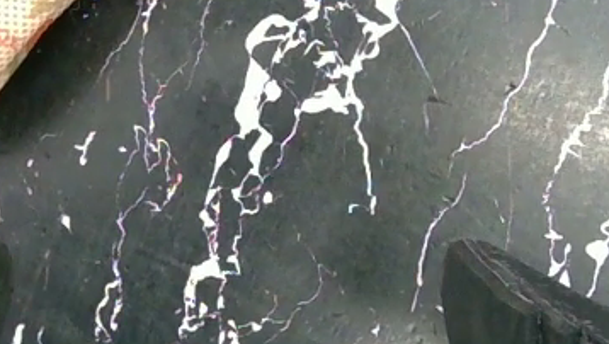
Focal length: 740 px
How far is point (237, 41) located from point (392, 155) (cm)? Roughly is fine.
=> Around 8 cm.
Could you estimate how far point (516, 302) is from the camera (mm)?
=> Roughly 112 mm.
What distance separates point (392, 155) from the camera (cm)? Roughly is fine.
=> About 28 cm.
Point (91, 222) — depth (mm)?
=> Point (91, 222) sits about 321 mm away.
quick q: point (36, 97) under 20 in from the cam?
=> Yes.
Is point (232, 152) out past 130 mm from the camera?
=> Yes.
